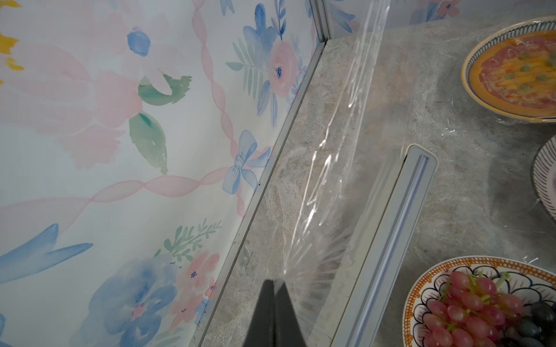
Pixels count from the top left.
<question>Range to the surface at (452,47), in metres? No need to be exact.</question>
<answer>0.43 m</answer>
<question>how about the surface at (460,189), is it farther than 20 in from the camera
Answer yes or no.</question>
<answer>no</answer>
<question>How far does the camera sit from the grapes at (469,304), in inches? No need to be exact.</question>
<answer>9 in</answer>
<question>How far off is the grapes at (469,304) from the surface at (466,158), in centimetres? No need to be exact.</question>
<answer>22 cm</answer>
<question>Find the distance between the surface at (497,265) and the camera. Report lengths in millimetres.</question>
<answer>240 mm</answer>
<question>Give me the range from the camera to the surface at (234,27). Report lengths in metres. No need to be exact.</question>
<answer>0.38 m</answer>
